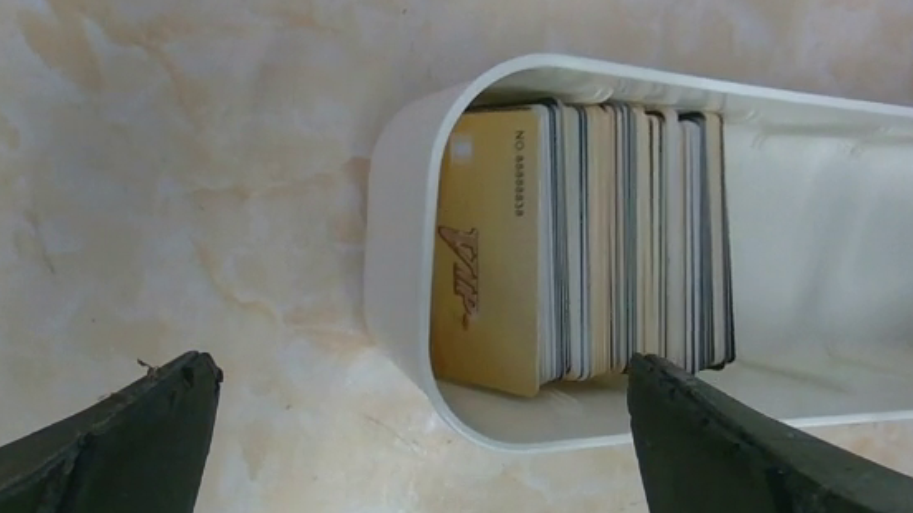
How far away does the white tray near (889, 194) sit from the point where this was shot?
12.7 inches
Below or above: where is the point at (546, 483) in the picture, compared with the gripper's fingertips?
below
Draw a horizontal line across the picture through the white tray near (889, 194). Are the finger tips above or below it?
below
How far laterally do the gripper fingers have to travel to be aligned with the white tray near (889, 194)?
8.4 inches to the right
